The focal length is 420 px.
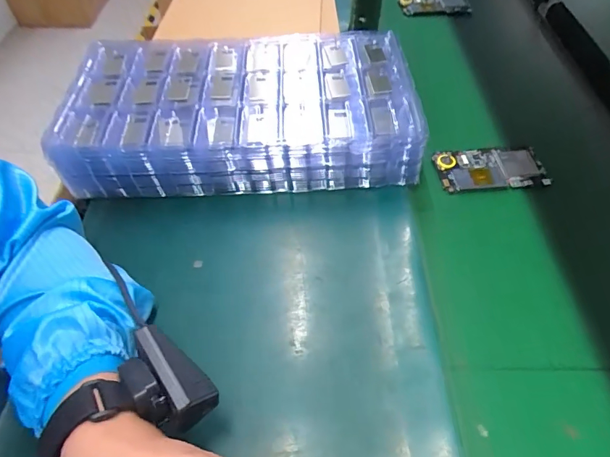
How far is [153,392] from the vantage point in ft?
0.839

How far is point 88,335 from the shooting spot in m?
0.283

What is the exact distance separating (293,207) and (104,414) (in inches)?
11.35

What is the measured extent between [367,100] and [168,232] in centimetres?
26.0

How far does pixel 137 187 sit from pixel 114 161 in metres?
0.040

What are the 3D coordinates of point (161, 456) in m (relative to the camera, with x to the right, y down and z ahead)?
(-0.078, 0.124, 0.227)

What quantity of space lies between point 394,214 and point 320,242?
0.088m

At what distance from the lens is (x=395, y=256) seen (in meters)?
0.411

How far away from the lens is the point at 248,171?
442 mm

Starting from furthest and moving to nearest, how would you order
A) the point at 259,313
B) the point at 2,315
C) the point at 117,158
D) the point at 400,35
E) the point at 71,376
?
the point at 400,35
the point at 117,158
the point at 259,313
the point at 2,315
the point at 71,376

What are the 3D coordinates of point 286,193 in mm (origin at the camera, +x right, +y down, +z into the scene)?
(-21, -40, 469)

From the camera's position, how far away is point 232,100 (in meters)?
0.475

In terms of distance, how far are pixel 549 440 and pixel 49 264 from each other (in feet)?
1.351

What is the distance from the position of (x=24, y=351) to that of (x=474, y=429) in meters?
0.328

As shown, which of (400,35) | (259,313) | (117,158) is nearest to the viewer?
(259,313)

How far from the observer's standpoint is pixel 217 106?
1.549 ft

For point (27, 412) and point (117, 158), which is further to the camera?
point (117, 158)

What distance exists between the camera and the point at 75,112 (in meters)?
0.476

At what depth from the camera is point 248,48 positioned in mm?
539

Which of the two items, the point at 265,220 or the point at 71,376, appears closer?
the point at 71,376

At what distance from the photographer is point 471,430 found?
1.049ft

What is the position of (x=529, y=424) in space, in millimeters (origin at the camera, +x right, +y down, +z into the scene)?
(175, 152, 326)

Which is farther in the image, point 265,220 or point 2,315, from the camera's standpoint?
point 265,220
